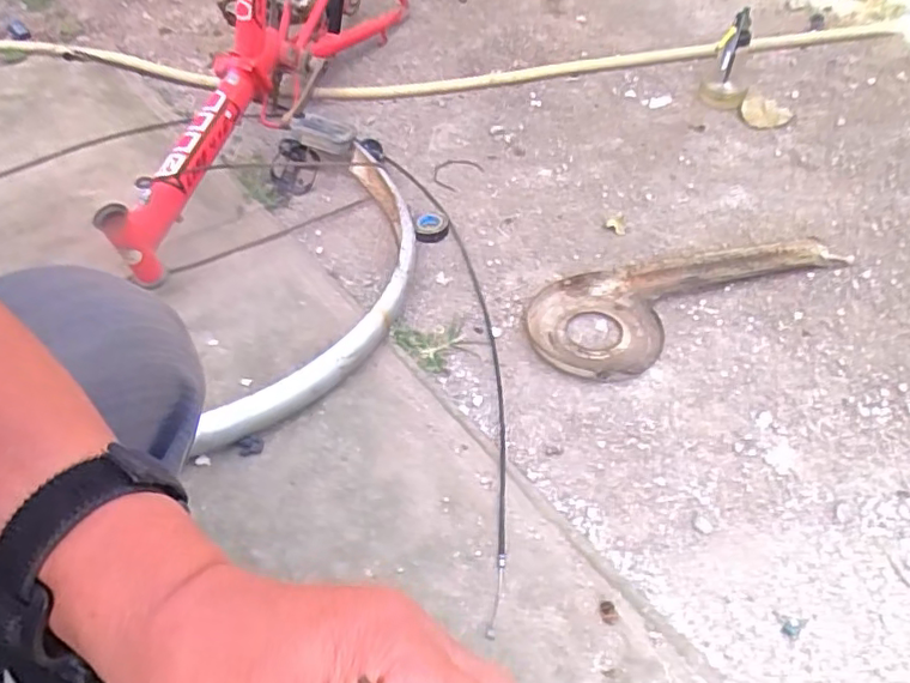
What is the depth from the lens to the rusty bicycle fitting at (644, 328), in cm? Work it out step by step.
Opposite edges: (524, 324), (853, 260)
Real size across the view ≈ 43.0 cm
Apparent size = sqrt((853 - 524)^2 + (324 - 260)^2) = 335 px
Focal length ≈ 680 px
Distance = focal length * real size / apparent size = 680 * 43.0 / 335 = 87.3 cm
